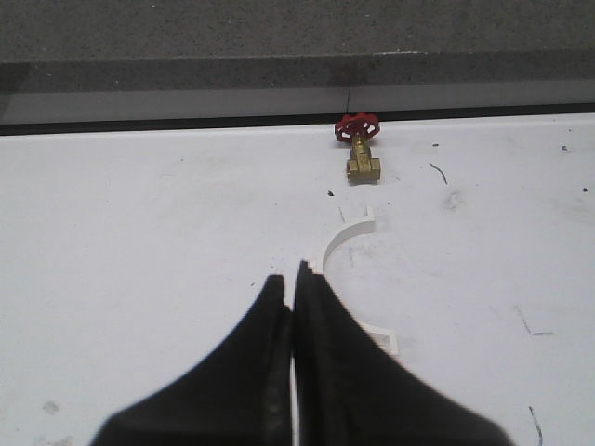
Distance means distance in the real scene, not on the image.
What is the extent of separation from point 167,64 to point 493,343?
0.411 meters

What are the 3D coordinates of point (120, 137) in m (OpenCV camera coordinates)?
(-0.208, -0.075, 0.537)

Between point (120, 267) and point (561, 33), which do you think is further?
point (561, 33)

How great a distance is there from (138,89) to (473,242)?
391 millimetres

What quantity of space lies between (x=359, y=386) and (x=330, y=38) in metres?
0.484

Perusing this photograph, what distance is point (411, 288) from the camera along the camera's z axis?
0.412m

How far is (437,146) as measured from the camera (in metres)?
0.532

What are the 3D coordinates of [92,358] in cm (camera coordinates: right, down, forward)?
(-16.5, 12.5, 36.9)

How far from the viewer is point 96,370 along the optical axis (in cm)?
36.3

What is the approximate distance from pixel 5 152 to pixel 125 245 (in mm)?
208

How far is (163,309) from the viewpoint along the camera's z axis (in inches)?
15.62

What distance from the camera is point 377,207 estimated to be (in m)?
0.474

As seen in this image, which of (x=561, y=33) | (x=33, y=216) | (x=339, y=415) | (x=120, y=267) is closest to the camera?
(x=339, y=415)

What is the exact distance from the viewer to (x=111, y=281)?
0.414 m

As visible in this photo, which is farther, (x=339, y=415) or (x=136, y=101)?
(x=136, y=101)

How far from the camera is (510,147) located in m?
0.529

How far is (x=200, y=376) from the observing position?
0.238ft

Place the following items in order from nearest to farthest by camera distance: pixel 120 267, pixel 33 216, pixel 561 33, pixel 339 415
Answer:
pixel 339 415 → pixel 120 267 → pixel 33 216 → pixel 561 33

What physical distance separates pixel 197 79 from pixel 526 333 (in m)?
0.406

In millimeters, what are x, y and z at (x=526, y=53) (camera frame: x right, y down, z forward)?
(246, -160, 494)

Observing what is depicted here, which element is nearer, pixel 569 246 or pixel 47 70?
pixel 569 246

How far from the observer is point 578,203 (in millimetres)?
475
